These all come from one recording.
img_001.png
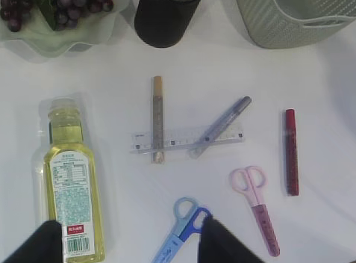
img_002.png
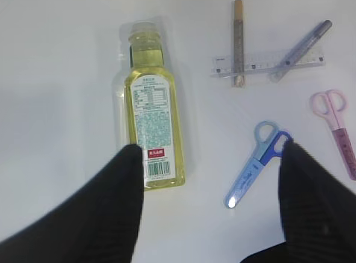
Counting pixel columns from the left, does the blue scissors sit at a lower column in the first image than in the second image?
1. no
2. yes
2.
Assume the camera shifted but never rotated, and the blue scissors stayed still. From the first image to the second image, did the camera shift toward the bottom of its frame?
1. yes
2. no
1.
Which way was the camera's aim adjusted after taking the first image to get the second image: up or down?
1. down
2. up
1.
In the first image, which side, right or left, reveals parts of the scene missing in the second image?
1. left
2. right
2.
